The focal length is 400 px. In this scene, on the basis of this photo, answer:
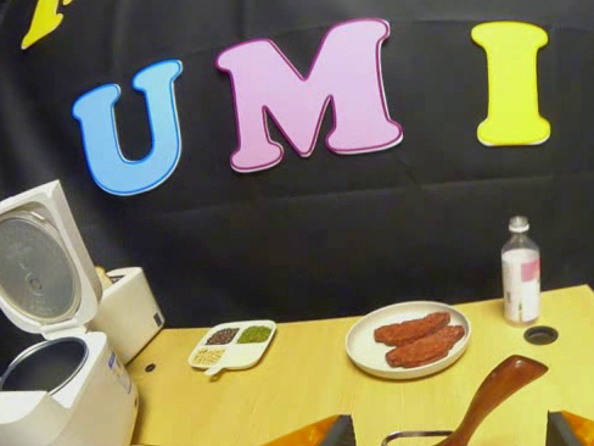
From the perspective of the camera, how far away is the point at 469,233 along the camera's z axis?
758 millimetres

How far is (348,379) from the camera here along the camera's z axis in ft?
1.771

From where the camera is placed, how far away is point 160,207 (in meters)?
0.872

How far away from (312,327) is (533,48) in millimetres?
791

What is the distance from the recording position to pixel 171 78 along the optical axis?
0.794 metres

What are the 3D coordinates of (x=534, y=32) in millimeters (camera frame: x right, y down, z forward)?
(450, -481, 629)

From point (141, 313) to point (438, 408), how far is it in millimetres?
664

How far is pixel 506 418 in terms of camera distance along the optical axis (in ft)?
1.174

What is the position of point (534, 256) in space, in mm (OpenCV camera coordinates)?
(349, 55, 501)

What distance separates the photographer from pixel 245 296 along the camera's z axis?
889mm

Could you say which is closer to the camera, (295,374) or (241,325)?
(295,374)

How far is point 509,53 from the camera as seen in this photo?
65.3 cm

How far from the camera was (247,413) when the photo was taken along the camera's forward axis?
0.518 m

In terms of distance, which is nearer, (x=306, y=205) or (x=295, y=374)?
(x=295, y=374)

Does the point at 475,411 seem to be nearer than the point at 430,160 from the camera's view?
Yes

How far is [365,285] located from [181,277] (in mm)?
437

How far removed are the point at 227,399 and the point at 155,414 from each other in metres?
0.144
